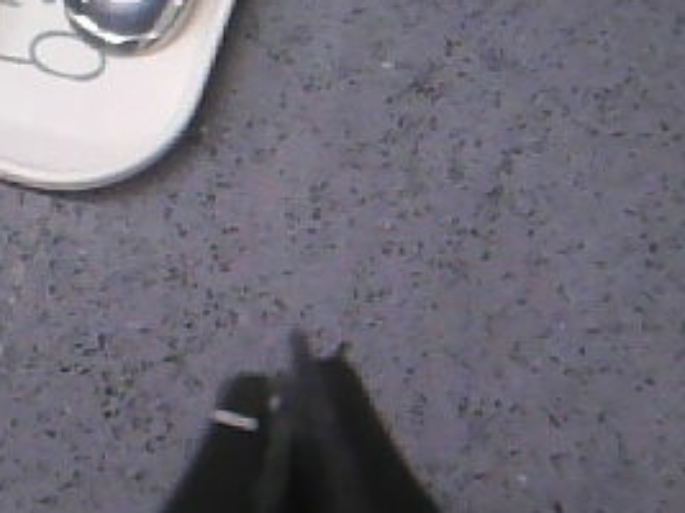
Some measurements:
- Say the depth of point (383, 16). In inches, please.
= 13.8
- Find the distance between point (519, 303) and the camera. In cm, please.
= 32.1
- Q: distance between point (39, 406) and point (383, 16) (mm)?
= 141
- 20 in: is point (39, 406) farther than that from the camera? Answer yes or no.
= No.
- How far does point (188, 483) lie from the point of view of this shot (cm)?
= 9.3
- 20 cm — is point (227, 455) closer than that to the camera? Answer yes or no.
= Yes.
